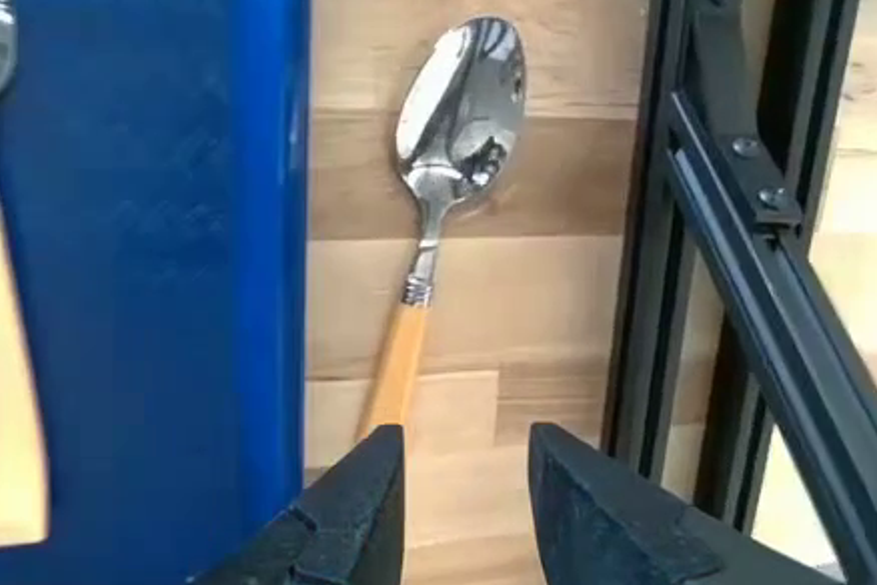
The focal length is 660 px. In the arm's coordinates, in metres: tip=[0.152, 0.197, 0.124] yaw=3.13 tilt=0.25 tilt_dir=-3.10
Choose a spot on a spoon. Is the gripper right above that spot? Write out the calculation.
Spoon: at (441, 175)
Going straight down, the gripper lands at: (347, 266)
Offset right in the picture ≈ 0.034 m
Offset up in the picture ≈ 0.030 m
Picture right, in the arm's axes = (cos(yaw), sin(yaw)) = (cos(3.13), sin(3.13)) = (-1.000, 0.012)
Picture up, in the arm's axes = (-sin(yaw), cos(yaw)) = (-0.012, -1.000)
Move = offset right · picture right + offset up · picture up = 0.034 · (-1.000, 0.012) + 0.030 · (-0.012, -1.000) = (-0.034, -0.030) m
Goal = tip + move = (0.152, 0.197) + (-0.034, -0.030) = (0.118, 0.167) m
Distance to move = √((-0.034)² + (-0.030)²) = 0.045 m
Lined up (within 0.02 m)? 0.045 ≥ 0.02, so no
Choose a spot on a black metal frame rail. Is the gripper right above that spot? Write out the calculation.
Black metal frame rail: at (761, 277)
Going straight down, the gripper lands at: (347, 266)
Offset right in the picture ≈ 0.120 m
Offset up in the picture ≈ 0.004 m
Picture right, in the arm's axes = (cos(yaw), sin(yaw)) = (cos(3.13), sin(3.13)) = (-1.000, 0.012)
Picture up, in the arm's axes = (-sin(yaw), cos(yaw)) = (-0.012, -1.000)
Move = offset right · picture right + offset up · picture up = 0.120 · (-1.000, 0.012) + 0.004 · (-0.012, -1.000) = (-0.120, -0.003) m
Goal = tip + move = (0.152, 0.197) + (-0.120, -0.003) = (0.032, 0.194) m
Distance to move = √((-0.120)² + (-0.003)²) = 0.120 m
Lined up (within 0.02 m)? 0.120 ≥ 0.02, so no
